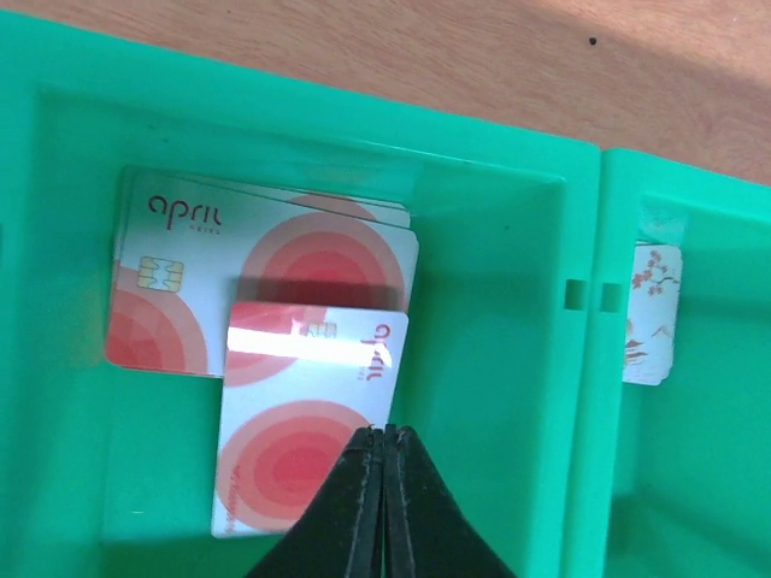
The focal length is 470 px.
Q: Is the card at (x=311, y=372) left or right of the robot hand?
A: Left.
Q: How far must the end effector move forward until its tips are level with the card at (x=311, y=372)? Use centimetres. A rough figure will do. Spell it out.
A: Five centimetres.
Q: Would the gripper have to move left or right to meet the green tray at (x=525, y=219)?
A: Right.
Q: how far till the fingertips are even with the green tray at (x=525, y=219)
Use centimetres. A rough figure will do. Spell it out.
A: Four centimetres.
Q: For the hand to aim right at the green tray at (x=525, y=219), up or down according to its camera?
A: Up.
